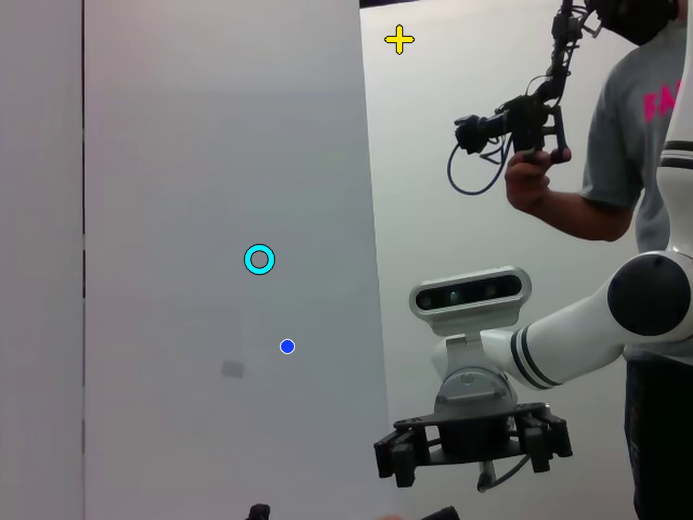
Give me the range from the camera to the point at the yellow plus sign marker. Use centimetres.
298.6 cm
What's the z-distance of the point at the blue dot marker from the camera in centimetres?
87.3 cm
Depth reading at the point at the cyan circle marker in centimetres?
89.8 cm
